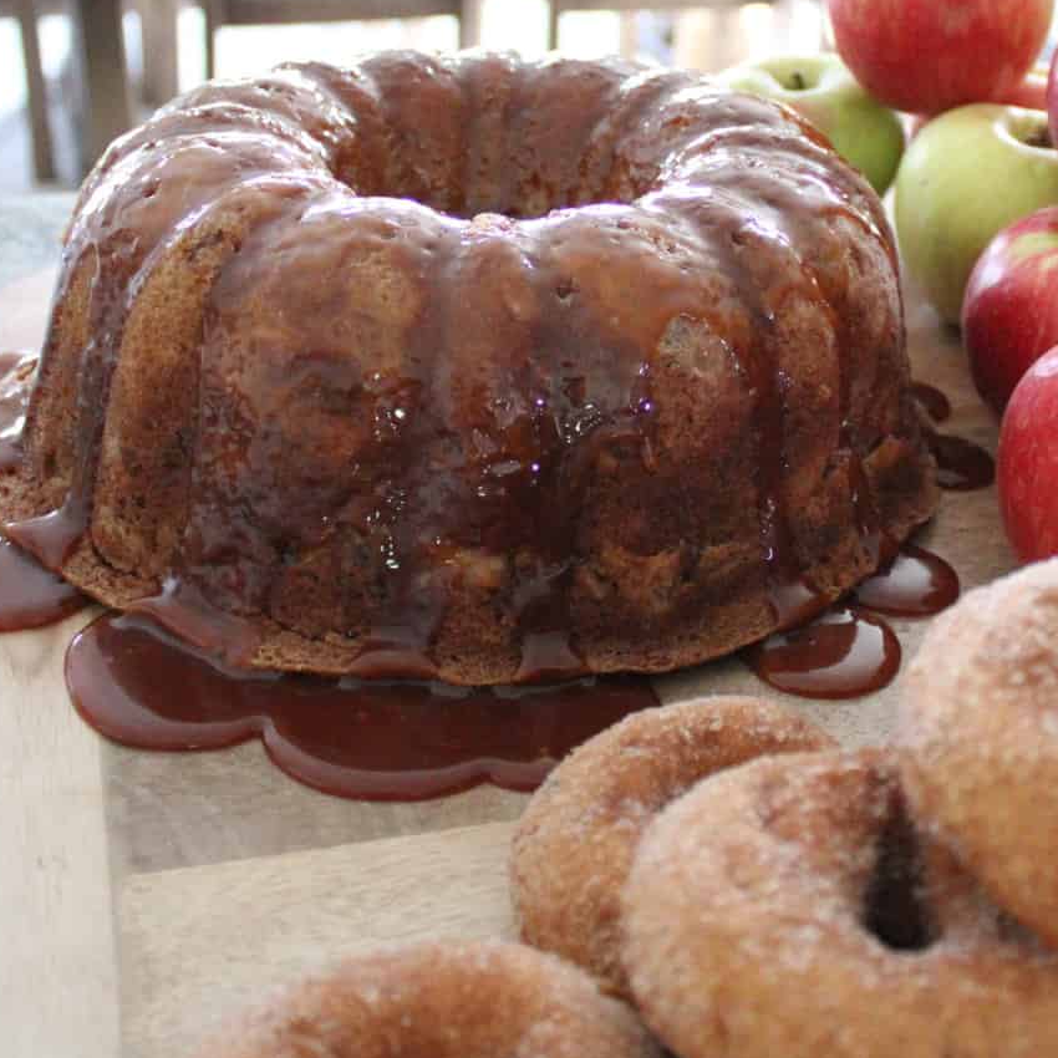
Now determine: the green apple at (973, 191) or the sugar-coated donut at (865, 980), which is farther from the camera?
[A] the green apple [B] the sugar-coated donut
[A]

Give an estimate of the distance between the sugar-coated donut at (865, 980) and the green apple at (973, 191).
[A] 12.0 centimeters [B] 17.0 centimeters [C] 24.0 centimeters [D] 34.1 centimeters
[D]

